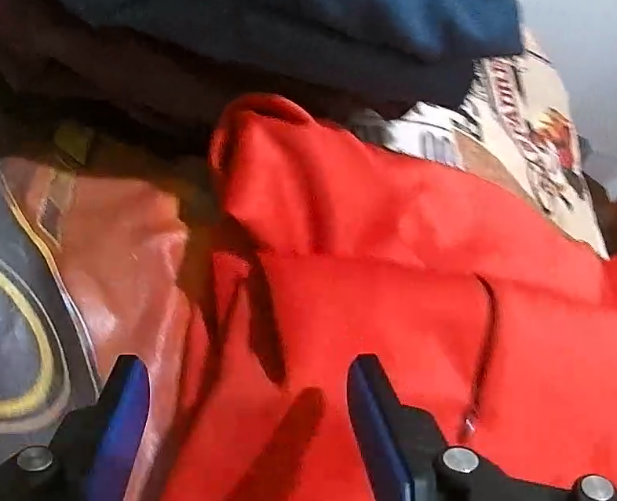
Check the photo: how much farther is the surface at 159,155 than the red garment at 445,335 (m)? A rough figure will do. Taking the red garment at 445,335 as the reference, the surface at 159,155 is farther away by 0.08 m.
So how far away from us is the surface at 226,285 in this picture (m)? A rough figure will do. The estimated depth of the surface at 226,285 from the camera is 0.20 m.
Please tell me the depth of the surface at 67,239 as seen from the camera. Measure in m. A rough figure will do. The distance from the camera to the surface at 67,239 is 0.20 m.
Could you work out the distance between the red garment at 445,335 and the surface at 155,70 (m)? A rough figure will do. Measured in 3D, the distance from the red garment at 445,335 to the surface at 155,70 is 0.16 m.
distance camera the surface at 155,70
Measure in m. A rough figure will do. The surface at 155,70 lies at roughly 0.18 m from the camera.
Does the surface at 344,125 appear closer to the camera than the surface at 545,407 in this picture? no
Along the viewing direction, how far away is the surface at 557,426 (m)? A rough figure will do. The scene depth at the surface at 557,426 is 0.20 m.
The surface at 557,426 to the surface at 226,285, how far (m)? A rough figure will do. Taking depth into account, the surface at 557,426 and the surface at 226,285 are 0.17 m apart.
